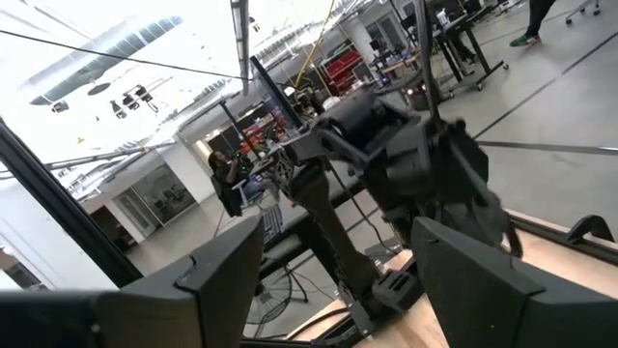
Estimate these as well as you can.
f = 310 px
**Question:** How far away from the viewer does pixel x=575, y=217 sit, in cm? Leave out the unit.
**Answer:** 173

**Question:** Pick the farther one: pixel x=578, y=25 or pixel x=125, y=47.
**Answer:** pixel x=578, y=25

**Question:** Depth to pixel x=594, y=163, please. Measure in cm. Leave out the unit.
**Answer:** 199

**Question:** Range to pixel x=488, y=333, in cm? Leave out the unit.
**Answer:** 7

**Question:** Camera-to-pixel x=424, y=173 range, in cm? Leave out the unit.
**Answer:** 26

